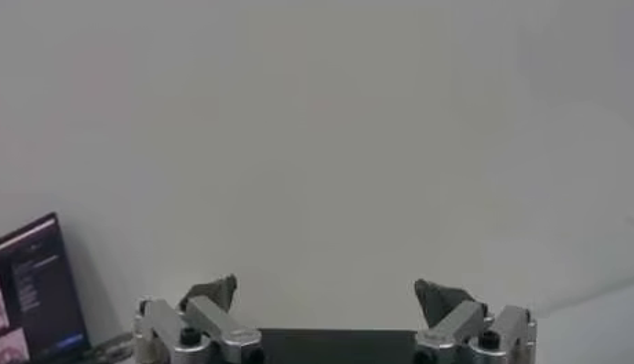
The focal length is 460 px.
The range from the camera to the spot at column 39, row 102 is eighty centimetres.
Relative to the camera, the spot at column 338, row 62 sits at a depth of sixty-nine centimetres.
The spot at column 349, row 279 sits seventy-three centimetres from the camera.
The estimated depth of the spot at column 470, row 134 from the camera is sixty-six centimetres.
